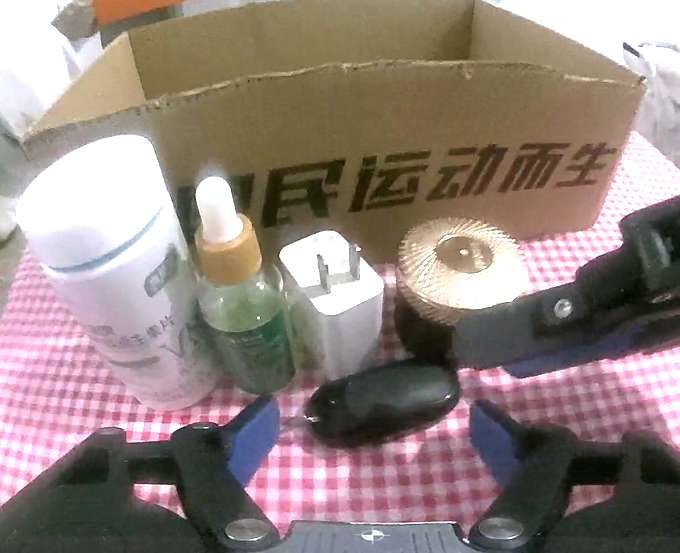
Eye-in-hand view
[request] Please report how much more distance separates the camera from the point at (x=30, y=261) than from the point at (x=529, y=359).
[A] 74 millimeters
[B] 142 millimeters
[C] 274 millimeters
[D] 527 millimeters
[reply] B
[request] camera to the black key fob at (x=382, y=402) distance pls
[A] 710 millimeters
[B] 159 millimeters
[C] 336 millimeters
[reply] B
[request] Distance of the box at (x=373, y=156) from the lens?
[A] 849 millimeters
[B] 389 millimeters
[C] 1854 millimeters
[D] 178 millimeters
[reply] D
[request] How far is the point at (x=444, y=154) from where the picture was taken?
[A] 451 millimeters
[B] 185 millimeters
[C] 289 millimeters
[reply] B
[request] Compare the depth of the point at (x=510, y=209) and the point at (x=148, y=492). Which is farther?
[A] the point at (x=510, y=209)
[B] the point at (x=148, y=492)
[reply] A
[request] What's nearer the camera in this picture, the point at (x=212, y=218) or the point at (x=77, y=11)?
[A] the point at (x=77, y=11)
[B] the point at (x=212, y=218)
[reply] B
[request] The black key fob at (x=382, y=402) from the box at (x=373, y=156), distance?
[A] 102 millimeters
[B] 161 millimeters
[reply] A
